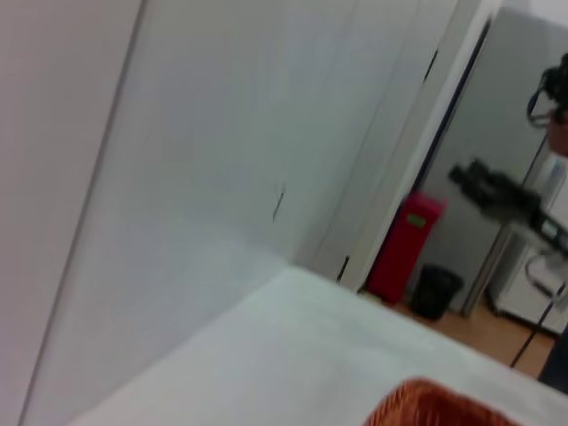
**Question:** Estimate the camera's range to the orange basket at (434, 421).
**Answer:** 0.525 m.

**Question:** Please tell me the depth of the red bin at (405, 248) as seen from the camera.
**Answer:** 3.377 m.

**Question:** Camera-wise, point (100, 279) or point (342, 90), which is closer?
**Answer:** Point (100, 279).

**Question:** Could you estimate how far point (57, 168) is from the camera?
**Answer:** 0.329 m.

